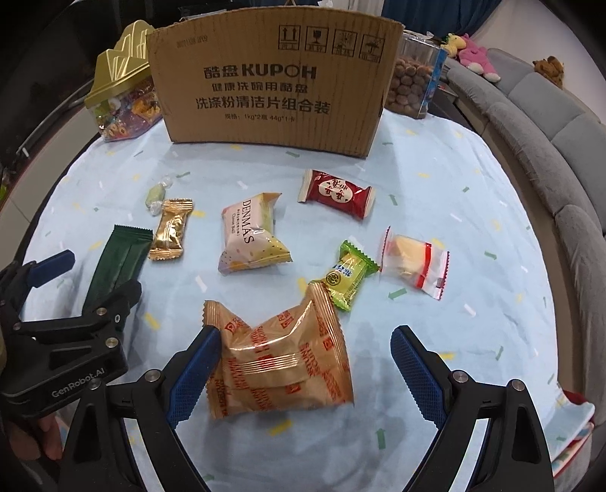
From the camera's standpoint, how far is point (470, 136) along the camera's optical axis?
0.290m

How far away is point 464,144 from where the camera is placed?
0.276 m

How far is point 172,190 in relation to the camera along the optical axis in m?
0.190

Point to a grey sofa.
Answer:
(549, 151)

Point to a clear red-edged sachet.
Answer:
(415, 261)

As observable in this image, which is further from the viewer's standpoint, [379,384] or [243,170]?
[243,170]

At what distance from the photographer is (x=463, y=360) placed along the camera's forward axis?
5.20 inches

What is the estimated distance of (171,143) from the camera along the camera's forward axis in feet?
0.745

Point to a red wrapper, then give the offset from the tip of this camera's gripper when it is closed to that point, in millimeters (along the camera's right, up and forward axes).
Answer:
(337, 193), offset (23, 88, 46)

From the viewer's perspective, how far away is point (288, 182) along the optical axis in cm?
20.0

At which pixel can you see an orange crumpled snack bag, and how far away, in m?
[284,360], 0.101 m

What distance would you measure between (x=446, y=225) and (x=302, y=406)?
0.192 metres

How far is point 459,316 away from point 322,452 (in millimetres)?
136

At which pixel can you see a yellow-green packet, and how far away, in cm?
(347, 274), 14.6 cm

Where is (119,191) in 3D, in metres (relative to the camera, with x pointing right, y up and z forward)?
(-0.208, 0.076, 0.189)

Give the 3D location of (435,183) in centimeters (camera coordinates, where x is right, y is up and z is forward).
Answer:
(14.1, 8.4, 21.8)

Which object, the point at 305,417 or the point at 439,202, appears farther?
the point at 439,202

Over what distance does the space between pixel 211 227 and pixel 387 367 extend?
0.533 ft

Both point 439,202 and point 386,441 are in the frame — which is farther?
point 439,202

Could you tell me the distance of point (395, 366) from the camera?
0.131 metres

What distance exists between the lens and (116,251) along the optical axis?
14.6 cm

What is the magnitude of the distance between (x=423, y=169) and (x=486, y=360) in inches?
8.14
